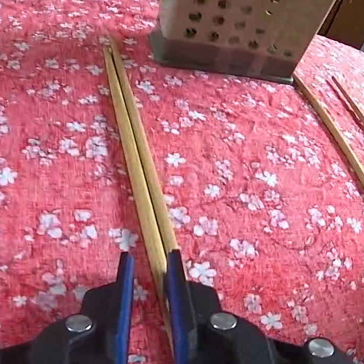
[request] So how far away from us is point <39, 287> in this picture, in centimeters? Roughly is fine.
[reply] Looks like 11 cm.
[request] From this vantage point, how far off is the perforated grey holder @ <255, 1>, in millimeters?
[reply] It's 198 mm away.
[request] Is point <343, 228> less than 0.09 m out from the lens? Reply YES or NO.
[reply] NO
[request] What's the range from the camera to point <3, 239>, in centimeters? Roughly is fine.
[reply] About 12 cm.
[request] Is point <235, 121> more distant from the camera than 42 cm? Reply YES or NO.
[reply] NO
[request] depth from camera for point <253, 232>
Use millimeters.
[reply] Maybe 159 mm.
